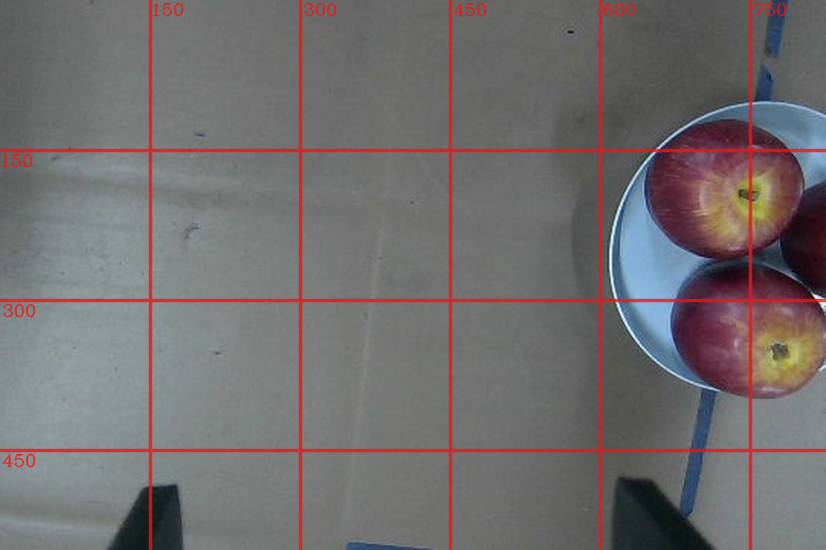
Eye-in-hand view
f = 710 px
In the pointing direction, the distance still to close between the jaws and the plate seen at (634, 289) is 30.0 centimeters.
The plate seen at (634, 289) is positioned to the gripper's right.
